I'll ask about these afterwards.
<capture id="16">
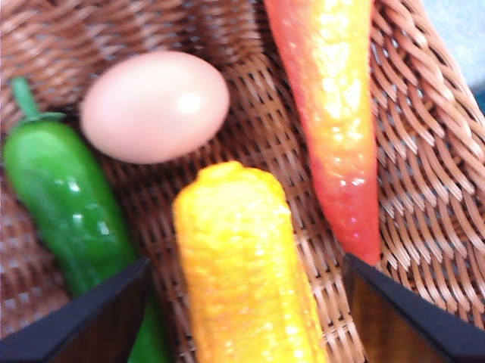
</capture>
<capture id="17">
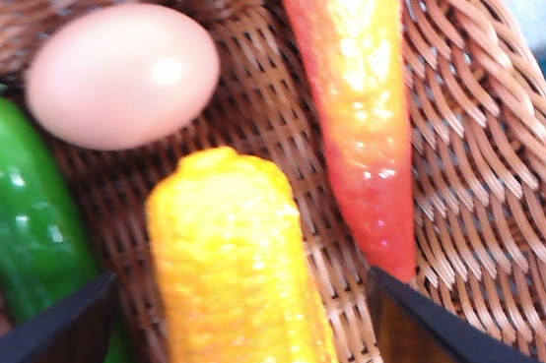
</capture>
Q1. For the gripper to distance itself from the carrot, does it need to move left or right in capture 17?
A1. Left.

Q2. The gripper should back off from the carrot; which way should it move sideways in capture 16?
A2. Left.

